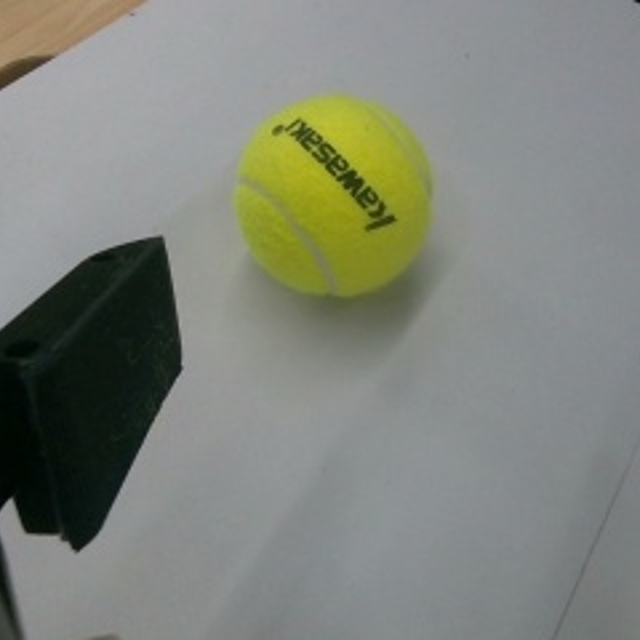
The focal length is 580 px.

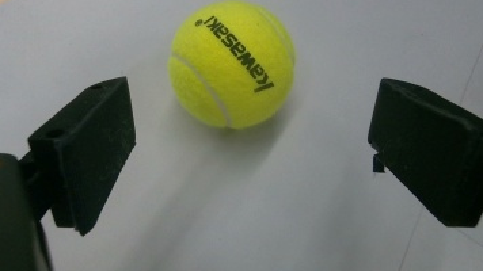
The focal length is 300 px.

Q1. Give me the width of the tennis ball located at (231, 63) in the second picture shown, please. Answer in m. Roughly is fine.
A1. Around 0.06 m

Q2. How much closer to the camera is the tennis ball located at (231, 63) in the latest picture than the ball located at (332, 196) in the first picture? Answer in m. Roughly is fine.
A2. 0.04 m

